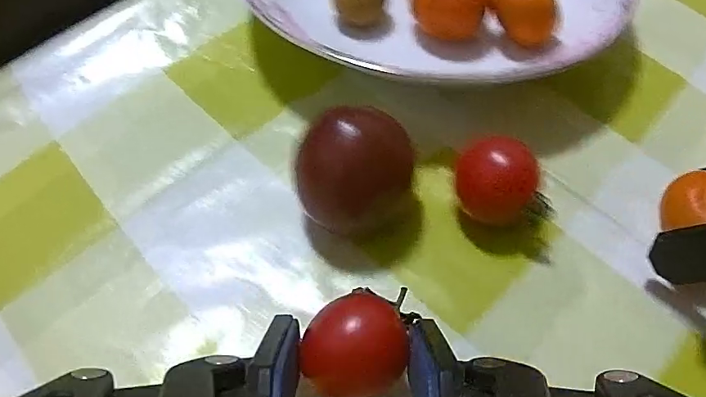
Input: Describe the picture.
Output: A gripper holds a small red tomato over a green and white checked tablecloth, with a dark red round fruit, another tomato and a plate of small fruits nearby.
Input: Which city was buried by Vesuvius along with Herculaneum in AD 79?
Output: Pompeii was buried by the eruption of Vesuvius in AD 79.
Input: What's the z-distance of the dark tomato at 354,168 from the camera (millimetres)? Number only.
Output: 184
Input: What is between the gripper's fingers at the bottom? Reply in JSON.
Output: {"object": "red tomato"}
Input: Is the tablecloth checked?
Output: Yes, it's checked.
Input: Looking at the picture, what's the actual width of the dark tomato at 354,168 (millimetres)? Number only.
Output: 39
